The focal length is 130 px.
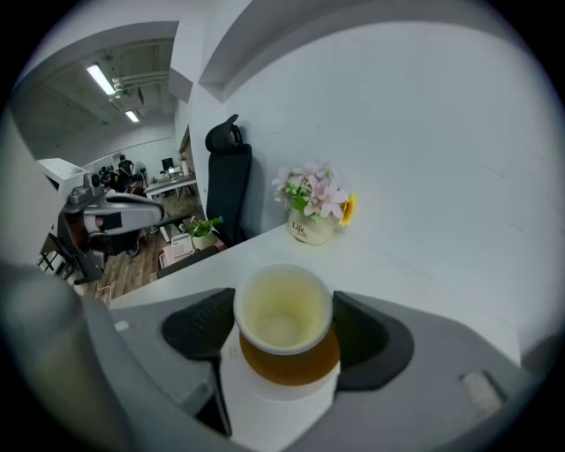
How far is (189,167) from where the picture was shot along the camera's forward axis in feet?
6.022

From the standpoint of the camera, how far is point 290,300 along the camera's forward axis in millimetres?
98

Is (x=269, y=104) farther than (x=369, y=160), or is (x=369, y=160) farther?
(x=269, y=104)

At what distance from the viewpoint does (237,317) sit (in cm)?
7.5

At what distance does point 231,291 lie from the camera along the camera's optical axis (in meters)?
0.087

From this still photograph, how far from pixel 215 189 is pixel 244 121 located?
40.7 centimetres

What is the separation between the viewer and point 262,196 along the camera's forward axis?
64.2cm

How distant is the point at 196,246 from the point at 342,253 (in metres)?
0.724

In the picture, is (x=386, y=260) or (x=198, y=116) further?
(x=198, y=116)

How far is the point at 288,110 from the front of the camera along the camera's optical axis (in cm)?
35.7

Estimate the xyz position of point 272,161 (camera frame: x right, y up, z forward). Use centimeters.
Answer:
(-4.6, 25.2, 50.3)

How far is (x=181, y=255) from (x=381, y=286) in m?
0.830

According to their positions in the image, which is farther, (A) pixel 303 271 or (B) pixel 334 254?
(B) pixel 334 254

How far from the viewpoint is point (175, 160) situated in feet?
11.993

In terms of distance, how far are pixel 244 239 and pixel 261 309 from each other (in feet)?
2.329

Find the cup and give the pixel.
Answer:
[283, 312]

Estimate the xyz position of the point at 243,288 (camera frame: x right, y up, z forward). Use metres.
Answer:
(-0.030, -0.046, 0.090)

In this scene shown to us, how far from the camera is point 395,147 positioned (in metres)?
0.202

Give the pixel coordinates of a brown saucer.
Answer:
(292,359)
